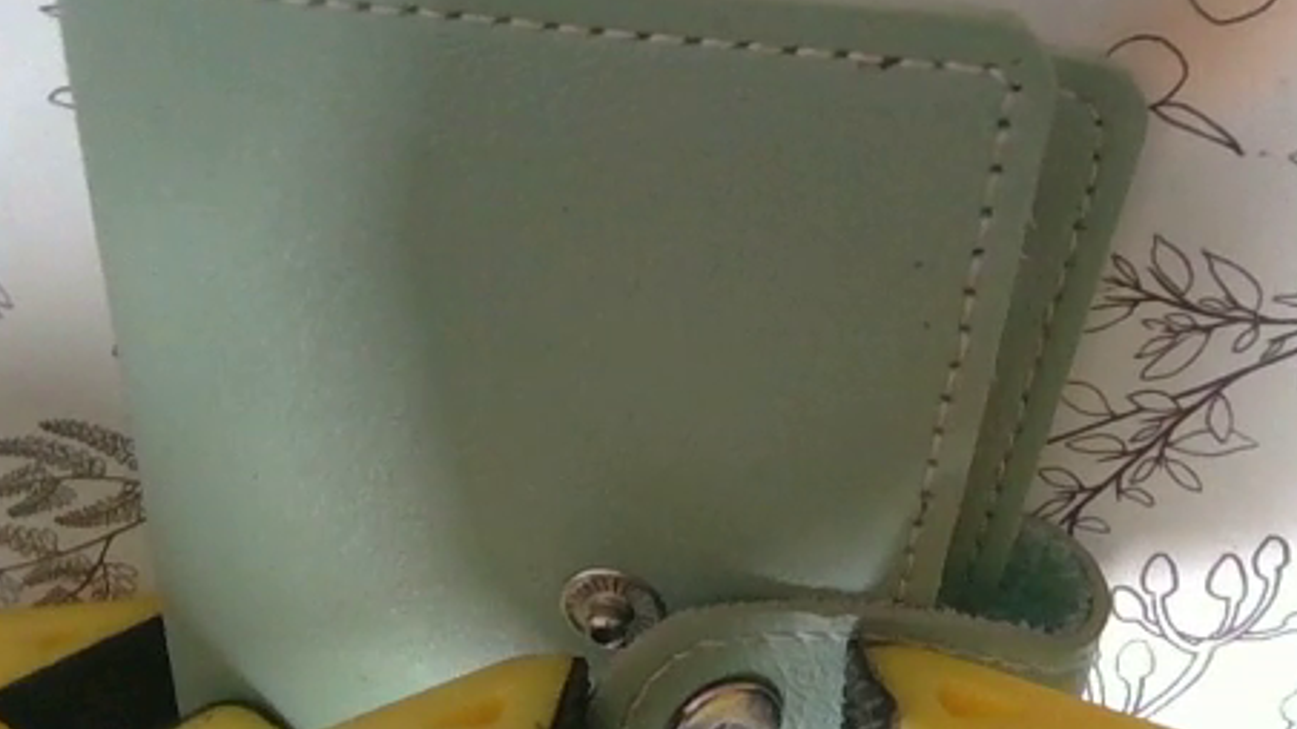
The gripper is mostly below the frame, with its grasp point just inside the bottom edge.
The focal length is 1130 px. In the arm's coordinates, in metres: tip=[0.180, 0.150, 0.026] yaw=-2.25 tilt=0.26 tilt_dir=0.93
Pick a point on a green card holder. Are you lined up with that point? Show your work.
Green card holder: at (529, 274)
Going straight down, the gripper lands at: (720, 701)
Gap right in the image ≈ -0.014 m
Gap up in the image ≈ 0.039 m
Image right, in the arm's axes = (cos(yaw), sin(yaw)) = (cos(-2.25), sin(-2.25)) = (-0.628, -0.778)
Image up, in the arm's axes = (-sin(yaw), cos(yaw)) = (0.778, -0.628)
Move = gap right · image right + gap up · image up = -0.014 · (-0.628, -0.778) + 0.039 · (0.778, -0.628) = (0.039, -0.014) m
Goal = tip + move = (0.180, 0.150) + (0.039, -0.014) = (0.219, 0.136) m
Distance to move = √(0.039² + (-0.014)²) = 0.041 m
Lined up (within 0.02 m)? 0.041 ≥ 0.02, so no
